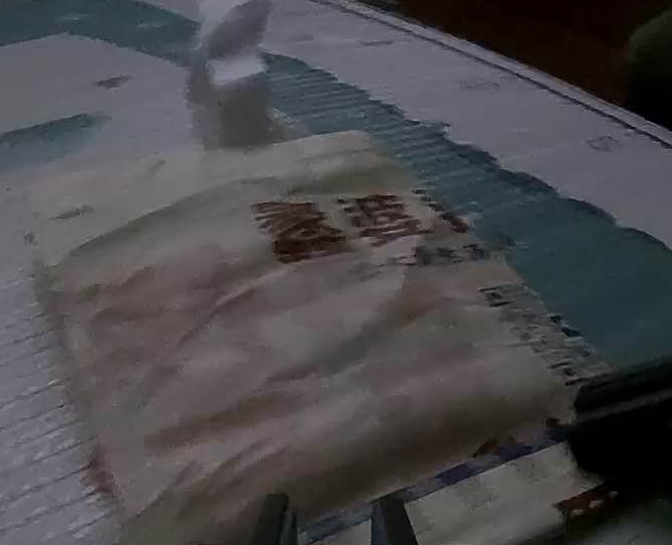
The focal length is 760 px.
Q: Tell me the distance between the spot at <384, 77> and the spot at <440, 15>.
(a) 24.2 centimetres
(b) 37.0 centimetres
(c) 86.7 centimetres
(d) 56.7 centimetres
A: (a) 24.2 centimetres
Q: The spot at <394, 358> nearer to the lens than the spot at <476, 147>?
(a) Yes
(b) No
A: (a) Yes
Q: Distance from camera to the spot at <324, 311>: does it exceed 9.3 centimetres?
(a) No
(b) Yes
A: (b) Yes
Q: Is the spot at <384, 77> or is the spot at <298, 484> the farther one from the camera?
(a) the spot at <298, 484>
(b) the spot at <384, 77>
A: (b) the spot at <384, 77>
Q: From where this photo was taken, how far away is the spot at <440, 15>?
(a) 9.9 centimetres
(b) 18.9 centimetres
(c) 68.1 centimetres
(d) 35.8 centimetres
A: (c) 68.1 centimetres
Q: Camera distance of the spot at <109, 445>?
(a) 25.3 centimetres
(b) 49.7 centimetres
(c) 35.4 centimetres
(d) 18.0 centimetres
A: (d) 18.0 centimetres
Q: how far the spot at <394, 358> from the spot at <476, 147>
(a) 20.3 centimetres
(b) 131.7 centimetres
(c) 37.9 centimetres
(d) 70.6 centimetres
A: (a) 20.3 centimetres
